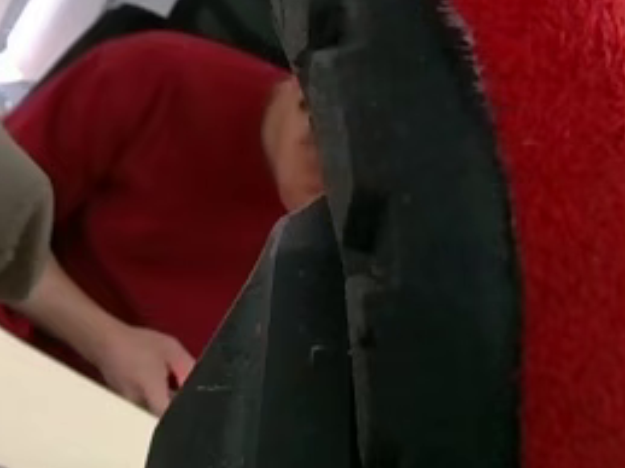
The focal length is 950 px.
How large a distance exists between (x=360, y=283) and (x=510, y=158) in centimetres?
1.3

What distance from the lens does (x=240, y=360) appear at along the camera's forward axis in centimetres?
7.1

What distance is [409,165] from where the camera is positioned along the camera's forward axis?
6.1 cm

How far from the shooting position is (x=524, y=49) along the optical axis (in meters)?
0.061

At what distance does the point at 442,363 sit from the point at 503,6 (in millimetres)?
24

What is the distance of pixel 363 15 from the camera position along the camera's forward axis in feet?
0.220

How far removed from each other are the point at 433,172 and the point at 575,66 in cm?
1.1

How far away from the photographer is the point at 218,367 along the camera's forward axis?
7.1 cm

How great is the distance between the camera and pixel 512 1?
0.205 feet

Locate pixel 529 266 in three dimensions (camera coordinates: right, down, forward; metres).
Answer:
(0.013, 0.002, 0.058)

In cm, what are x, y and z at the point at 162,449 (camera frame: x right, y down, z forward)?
(-1.0, 1.5, 6.7)

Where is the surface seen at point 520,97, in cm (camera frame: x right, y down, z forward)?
(1.3, -0.9, 6.0)

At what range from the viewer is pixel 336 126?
65mm

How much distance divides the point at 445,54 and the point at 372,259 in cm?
1.5

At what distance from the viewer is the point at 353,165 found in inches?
2.45

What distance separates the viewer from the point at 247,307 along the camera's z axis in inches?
2.94
